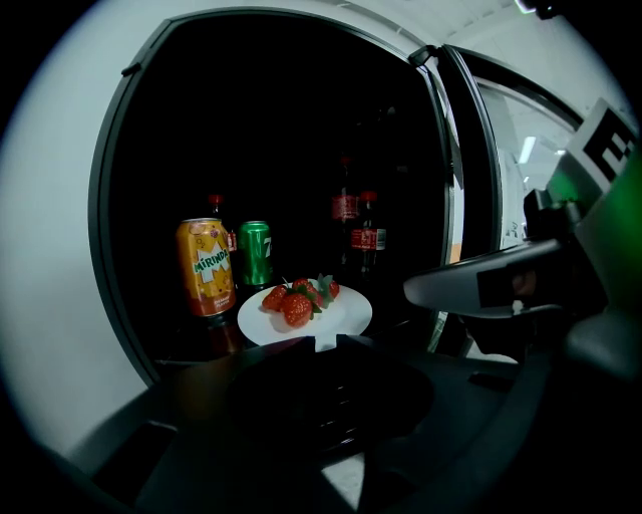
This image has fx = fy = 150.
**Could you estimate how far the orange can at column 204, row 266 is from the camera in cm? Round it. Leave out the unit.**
13

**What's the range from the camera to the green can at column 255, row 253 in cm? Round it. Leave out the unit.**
23

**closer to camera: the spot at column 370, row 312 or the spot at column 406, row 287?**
spot at column 406, row 287

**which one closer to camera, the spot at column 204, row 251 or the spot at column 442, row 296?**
spot at column 442, row 296

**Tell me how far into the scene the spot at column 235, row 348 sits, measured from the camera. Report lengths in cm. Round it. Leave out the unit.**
11

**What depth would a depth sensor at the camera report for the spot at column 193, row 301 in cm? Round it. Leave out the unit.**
13

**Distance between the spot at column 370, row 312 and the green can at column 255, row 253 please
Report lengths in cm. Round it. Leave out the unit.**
19

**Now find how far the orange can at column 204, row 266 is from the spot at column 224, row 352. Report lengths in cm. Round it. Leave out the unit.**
9

